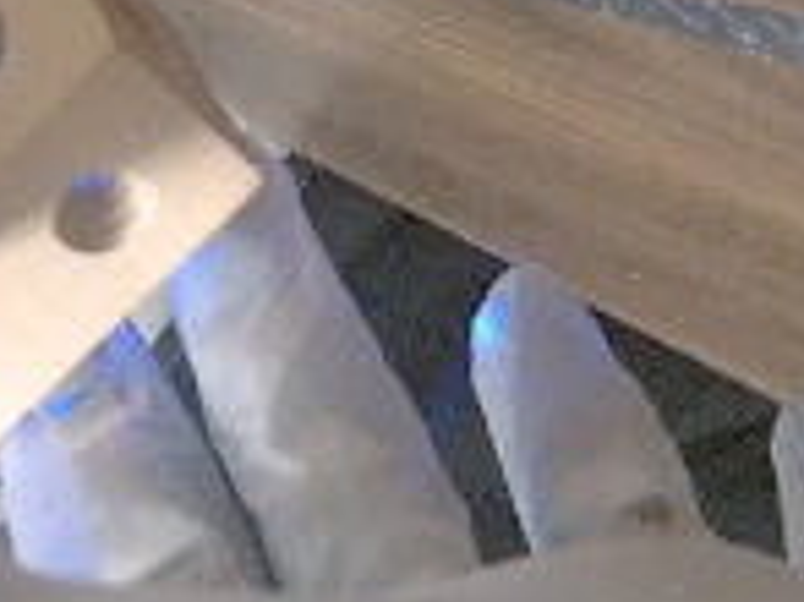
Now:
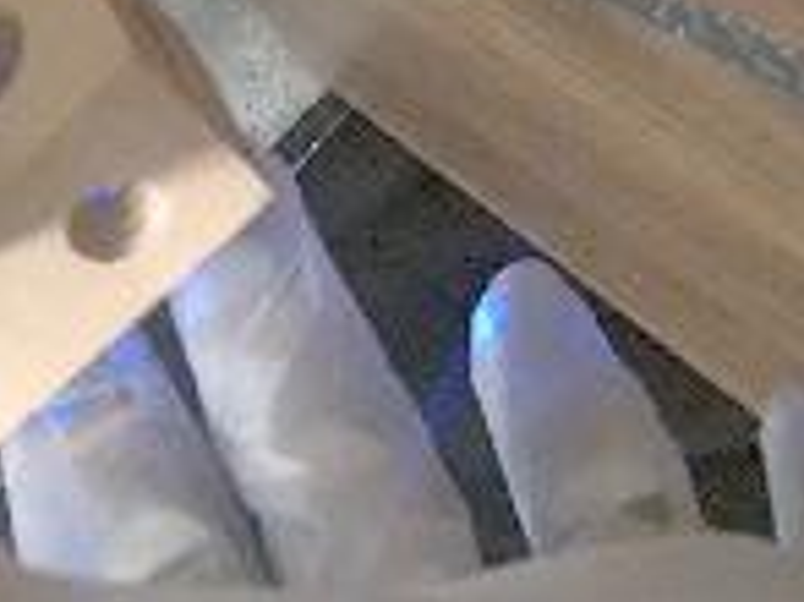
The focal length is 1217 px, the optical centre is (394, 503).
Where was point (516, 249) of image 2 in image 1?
[496, 264]
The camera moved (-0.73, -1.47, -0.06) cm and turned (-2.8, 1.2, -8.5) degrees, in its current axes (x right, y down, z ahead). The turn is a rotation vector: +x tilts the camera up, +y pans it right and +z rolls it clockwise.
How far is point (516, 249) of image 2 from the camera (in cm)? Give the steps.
Match in image 1: (496, 264)
Lens distortion: small, but non-square pixels can throw off triangulation
Estimated depth ~ 67.0 cm
